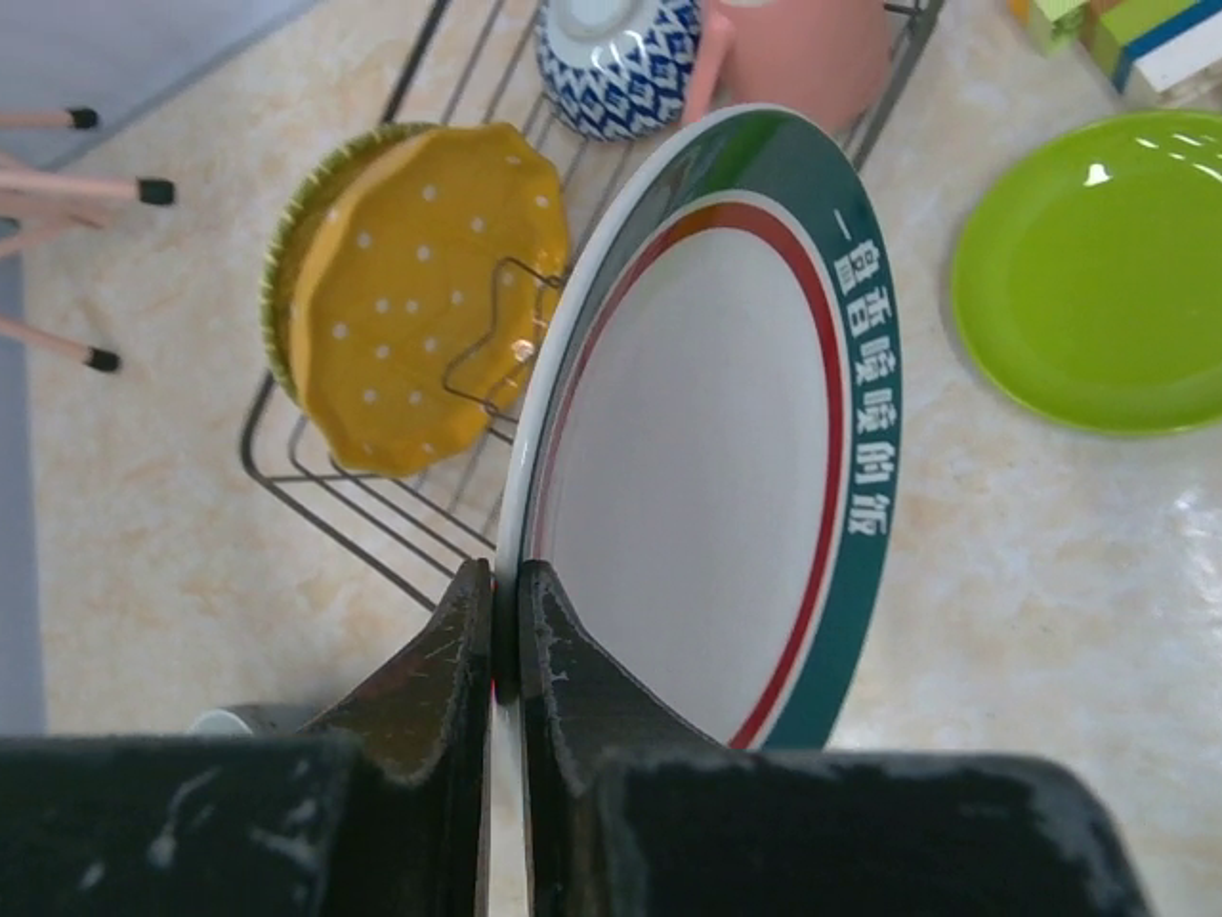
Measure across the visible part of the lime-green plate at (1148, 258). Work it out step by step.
Actual span ≈ 14.8 cm
Edges: (1146, 113), (1146, 432)
Span in pixels = 432 - 113 = 319 px
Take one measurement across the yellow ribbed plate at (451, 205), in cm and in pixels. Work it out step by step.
Actual span ≈ 18.8 cm
Edges: (349, 467), (496, 125)
Span in pixels = sqrt((496 - 349)^2 + (467 - 125)^2) = 372 px
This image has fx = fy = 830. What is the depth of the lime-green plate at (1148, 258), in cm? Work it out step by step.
Distance = focal length * actual span / span in pixels = 830 * 14.8 / 319 = 38.5 cm
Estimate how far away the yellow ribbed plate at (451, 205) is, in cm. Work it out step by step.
Distance = focal length * actual span / span in pixels = 830 * 18.8 / 372 = 41.9 cm
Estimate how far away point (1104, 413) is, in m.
0.383
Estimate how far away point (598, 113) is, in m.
0.476
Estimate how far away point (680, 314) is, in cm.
19.0
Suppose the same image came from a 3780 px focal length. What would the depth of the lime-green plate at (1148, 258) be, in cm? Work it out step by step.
Distance = focal length * actual span / span in pixels = 3780 * 14.8 / 319 = 175.4 cm
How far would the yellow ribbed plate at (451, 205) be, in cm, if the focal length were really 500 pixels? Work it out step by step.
Distance = focal length * actual span / span in pixels = 500 * 18.8 / 372 = 25.3 cm
